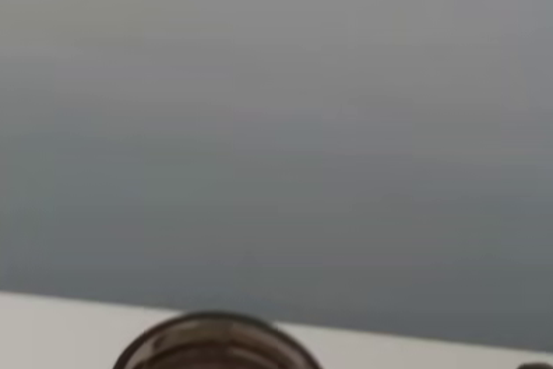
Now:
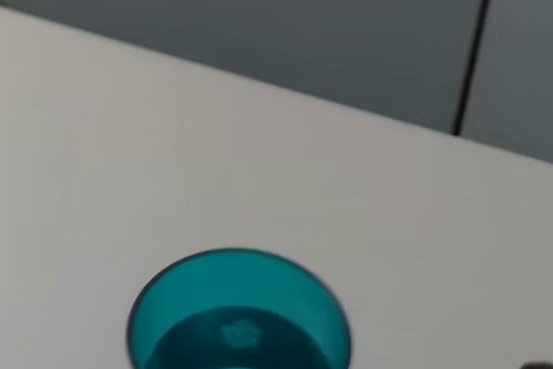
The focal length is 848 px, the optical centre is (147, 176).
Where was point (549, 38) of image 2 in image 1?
[23, 159]
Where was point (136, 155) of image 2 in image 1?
out of view
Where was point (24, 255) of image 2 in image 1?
out of view
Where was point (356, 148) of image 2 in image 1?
out of view
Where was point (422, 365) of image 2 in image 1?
out of view
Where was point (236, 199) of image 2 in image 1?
out of view
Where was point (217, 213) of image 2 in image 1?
out of view
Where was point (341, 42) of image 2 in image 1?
out of view
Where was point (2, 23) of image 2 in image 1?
out of view
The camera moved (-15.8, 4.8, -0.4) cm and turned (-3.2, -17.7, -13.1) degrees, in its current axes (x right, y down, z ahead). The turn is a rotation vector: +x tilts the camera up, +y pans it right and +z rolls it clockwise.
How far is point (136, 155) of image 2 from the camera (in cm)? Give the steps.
In image 1: out of view, so can't triangulate
Estimated depth ≈ 45.0 cm
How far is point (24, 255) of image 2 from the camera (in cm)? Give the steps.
In image 1: out of view, so can't triangulate
Estimated depth ≈ 40.9 cm
